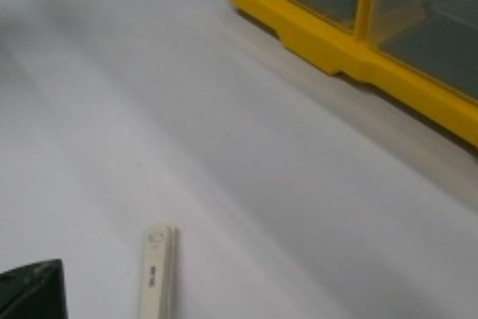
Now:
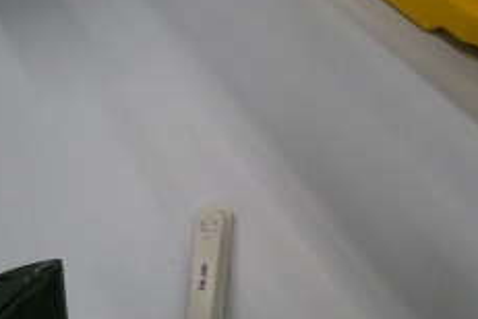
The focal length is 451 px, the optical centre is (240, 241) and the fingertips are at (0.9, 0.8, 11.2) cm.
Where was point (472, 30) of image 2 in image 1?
[363, 71]
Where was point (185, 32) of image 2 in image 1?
[131, 91]
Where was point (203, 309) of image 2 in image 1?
[153, 301]
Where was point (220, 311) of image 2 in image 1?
[168, 303]
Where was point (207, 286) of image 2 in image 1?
[156, 283]
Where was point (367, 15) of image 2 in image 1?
[282, 66]
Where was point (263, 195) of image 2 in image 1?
[202, 212]
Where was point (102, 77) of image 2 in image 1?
[60, 132]
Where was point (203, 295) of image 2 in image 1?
[153, 290]
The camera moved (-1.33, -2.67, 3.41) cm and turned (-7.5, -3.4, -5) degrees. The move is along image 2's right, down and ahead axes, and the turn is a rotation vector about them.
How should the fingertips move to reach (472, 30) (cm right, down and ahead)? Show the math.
In image 1: (363, 71)
Lens distortion: small
Without the rotation = (363, 71) rotated by (7.5, 3.4, 5) degrees = (419, 9)
Shift in x = 419 - 472 = -53 px
Pixels from centre = 419 - 240 = 179 px
Depth = (focal length * move right - pixels from centre * move ahead) / shift = (451 * (-1.33) - 179 * 3.41) / (-53) = (-599.83 - 610.39) / (-53) = -1210.22 / (-53) = 22.8 cm
Right of the camera: about 11.9 cm
Down from the camera: about -10.8 cm
From the fingertips = (right, down, depth) - fingertips = (11.9, -10.8, 22.8) - (0.9, 0.8, 11.2) = (11.0, -11.6, 11.6) cm
Between the fingers? no
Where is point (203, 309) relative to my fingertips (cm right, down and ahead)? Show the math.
In image 1: (153, 301)
Lens distortion: small
Without the rotation = (153, 301) rotated by (7.5, 3.4, 5) degrees = (179, 235)
Shift in y = 235 - 309 = -74 px
Pixels from centre = 235 - 241 = -6 px
Depth = (focal length * move down - pixels from centre * move ahead) / shift = (451 * (-2.67) - (-6) * 3.41) / (-74) = (-1204.17 - (-20.46)) / (-74) = -1183.71 / (-74) = 16.0 cm
Right of the camera = (x - centre x) * depth / focal length = (203 - 240) * 16.0 / 451 = -1.3 cm
Down from the camera = (y - centre y) * depth / focal length = (309 - 241) * 16.0 / 451 = 2.4 cm
From the fingertips = (right, down, depth) - fingertips = (-1.3, 2.4, 16.0) - (0.9, 0.8, 11.2) = (-2.2, 1.6, 4.8) cm
Between the fingers? no
